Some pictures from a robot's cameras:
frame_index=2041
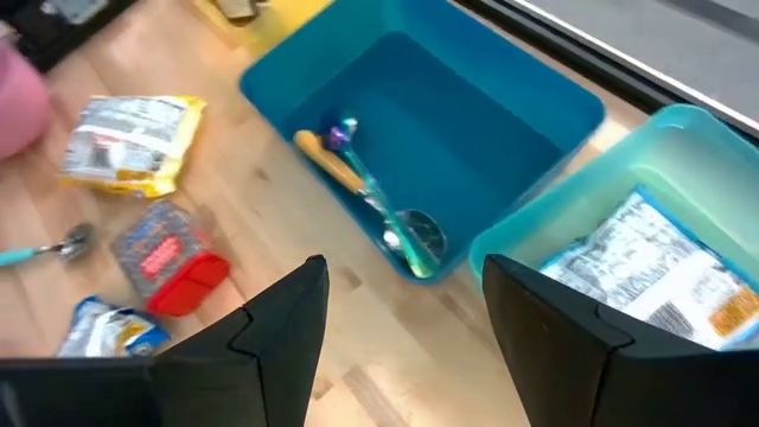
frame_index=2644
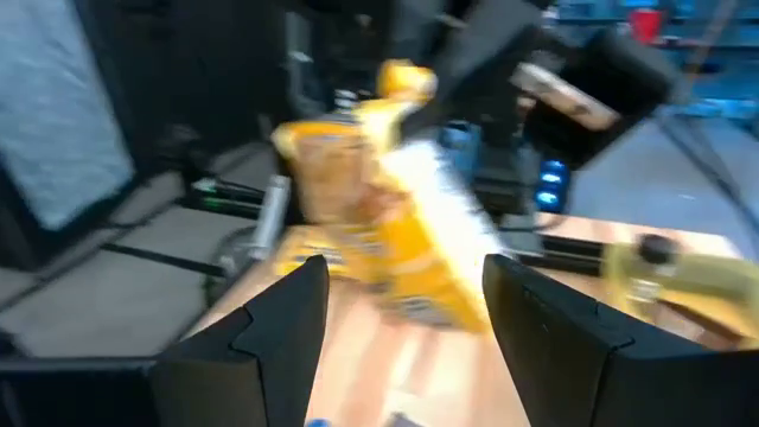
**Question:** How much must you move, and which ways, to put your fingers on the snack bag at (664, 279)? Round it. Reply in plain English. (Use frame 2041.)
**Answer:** Approximately 17 centimeters to the right, 7 centimeters down and 12 centimeters forward.

